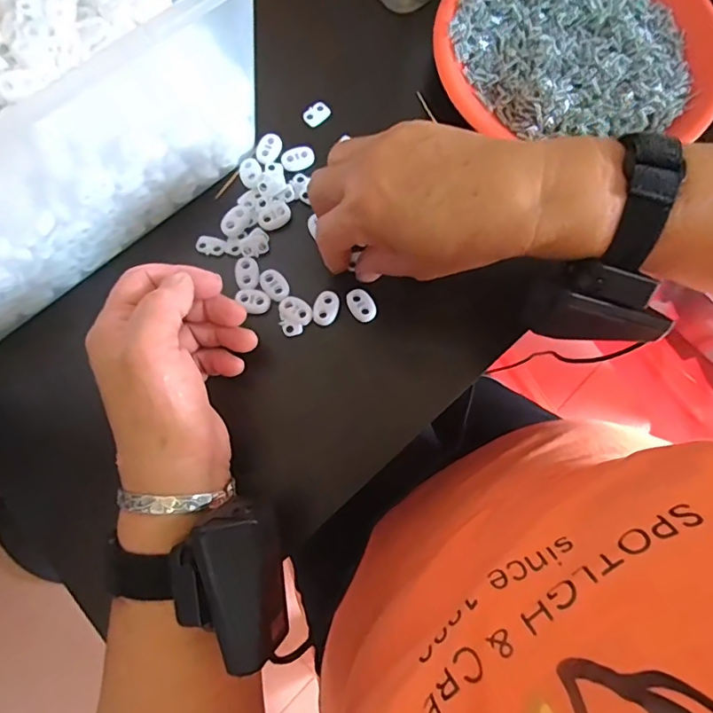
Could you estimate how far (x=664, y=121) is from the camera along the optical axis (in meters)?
0.338

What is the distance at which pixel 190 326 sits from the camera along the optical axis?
0.986ft

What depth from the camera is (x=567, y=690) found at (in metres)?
0.173

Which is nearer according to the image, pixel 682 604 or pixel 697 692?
pixel 697 692

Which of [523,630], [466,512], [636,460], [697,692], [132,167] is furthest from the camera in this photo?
[466,512]

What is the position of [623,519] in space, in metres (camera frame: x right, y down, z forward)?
(0.110, 0.067, 0.211)

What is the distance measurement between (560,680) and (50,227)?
12.46 inches

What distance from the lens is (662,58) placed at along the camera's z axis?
35.0cm

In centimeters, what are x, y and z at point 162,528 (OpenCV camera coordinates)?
(-8.7, 7.7, 22.8)

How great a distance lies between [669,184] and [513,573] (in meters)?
0.185

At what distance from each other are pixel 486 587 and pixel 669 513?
3.12 inches

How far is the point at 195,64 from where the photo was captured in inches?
11.55

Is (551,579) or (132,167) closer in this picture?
(551,579)

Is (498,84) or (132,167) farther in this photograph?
(498,84)

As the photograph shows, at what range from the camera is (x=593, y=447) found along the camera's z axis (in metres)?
0.362

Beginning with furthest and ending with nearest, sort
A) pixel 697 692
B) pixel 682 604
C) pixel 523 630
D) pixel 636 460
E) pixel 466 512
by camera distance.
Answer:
pixel 466 512 > pixel 636 460 > pixel 523 630 > pixel 682 604 > pixel 697 692

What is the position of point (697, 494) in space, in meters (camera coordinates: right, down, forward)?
(0.135, 0.055, 0.202)

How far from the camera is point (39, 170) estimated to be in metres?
0.272

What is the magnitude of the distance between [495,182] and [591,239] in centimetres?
5.3

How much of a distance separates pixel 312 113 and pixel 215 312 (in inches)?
6.77

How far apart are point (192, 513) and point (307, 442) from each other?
10.3 centimetres

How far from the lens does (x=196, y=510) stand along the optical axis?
0.765ft

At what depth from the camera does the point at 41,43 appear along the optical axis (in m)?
0.272
